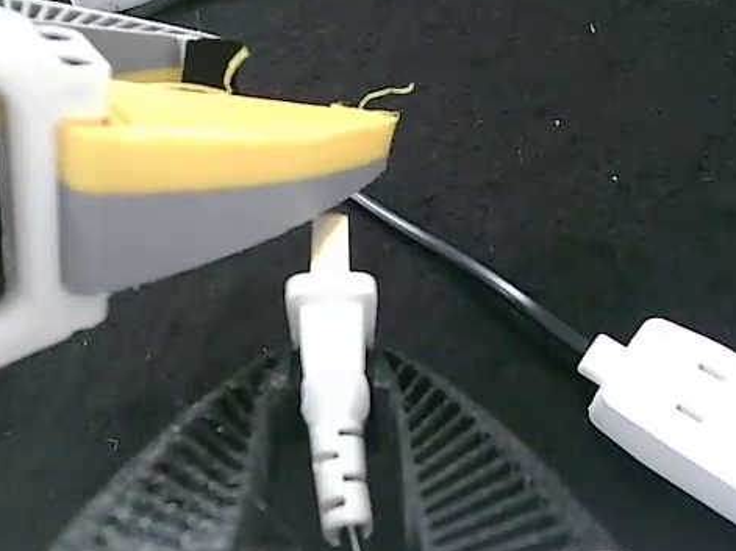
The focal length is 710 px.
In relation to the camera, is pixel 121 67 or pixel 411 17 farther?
pixel 411 17

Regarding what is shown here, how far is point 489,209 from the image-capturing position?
20.7 centimetres

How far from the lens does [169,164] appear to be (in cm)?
8.8

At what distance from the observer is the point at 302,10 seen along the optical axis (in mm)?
257

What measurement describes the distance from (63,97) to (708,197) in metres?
0.178

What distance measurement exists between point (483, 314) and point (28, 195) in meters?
0.131

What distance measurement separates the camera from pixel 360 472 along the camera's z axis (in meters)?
0.113

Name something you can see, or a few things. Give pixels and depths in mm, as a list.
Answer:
- white two-prong plug (330, 337): 117 mm
- white outlet socket (722, 425): 151 mm

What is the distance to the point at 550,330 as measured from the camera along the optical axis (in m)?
0.184

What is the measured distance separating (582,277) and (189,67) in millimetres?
114

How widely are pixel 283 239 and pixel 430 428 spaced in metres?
0.115

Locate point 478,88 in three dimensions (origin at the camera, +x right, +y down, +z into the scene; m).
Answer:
(0.036, -0.061, 0.230)

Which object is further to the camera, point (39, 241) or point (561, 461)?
point (561, 461)

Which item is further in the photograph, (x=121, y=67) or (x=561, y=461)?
(x=561, y=461)

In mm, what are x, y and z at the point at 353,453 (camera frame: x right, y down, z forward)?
(-2, 28, 113)

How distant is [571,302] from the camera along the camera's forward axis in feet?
0.624

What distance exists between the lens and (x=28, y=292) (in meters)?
0.086

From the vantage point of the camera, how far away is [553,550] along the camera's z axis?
0.084 m
